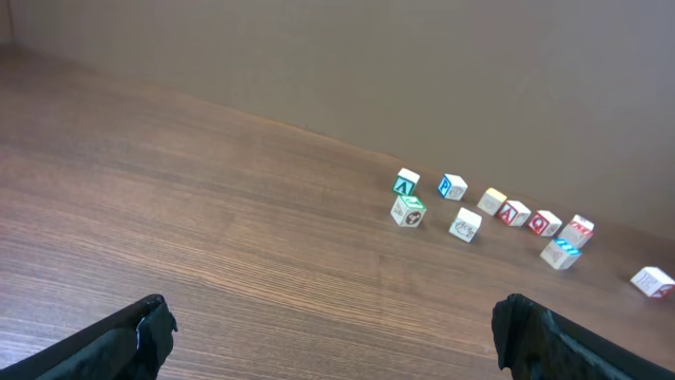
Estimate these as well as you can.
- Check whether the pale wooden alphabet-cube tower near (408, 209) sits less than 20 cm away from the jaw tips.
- no
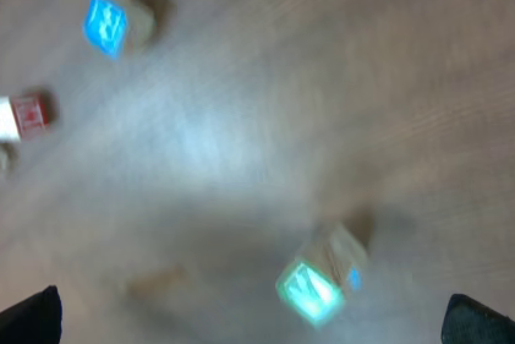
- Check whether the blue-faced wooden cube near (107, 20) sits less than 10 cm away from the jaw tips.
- no
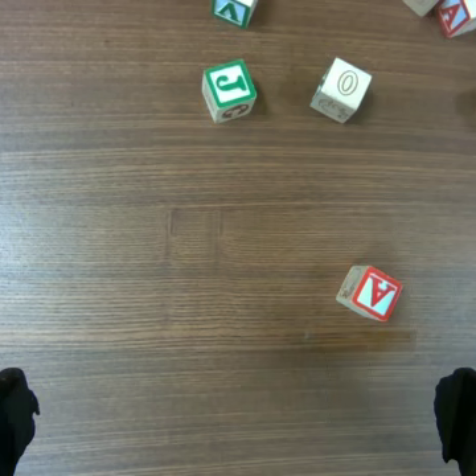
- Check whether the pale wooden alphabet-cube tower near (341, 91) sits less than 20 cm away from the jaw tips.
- no
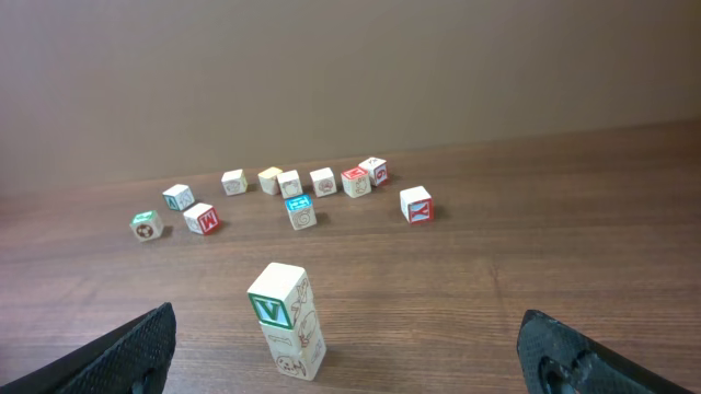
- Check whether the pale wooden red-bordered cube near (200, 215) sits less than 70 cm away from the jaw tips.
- yes
